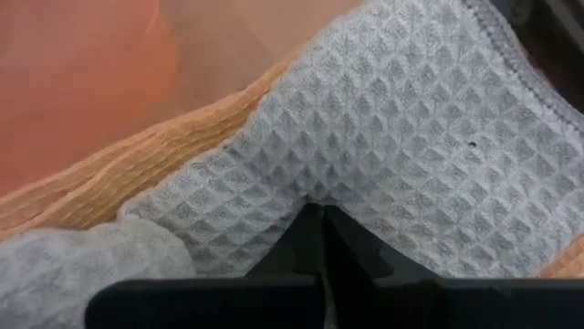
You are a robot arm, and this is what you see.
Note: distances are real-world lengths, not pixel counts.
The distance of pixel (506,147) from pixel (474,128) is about 1.4cm.
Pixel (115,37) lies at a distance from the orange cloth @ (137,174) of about 7.3cm.
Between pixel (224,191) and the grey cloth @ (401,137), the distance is 6.3cm.
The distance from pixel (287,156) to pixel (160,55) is 8.1cm.
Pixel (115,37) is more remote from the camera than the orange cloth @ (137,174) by 3.2cm.
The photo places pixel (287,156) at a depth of 9.8cm.
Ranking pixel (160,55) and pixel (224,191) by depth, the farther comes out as pixel (160,55).
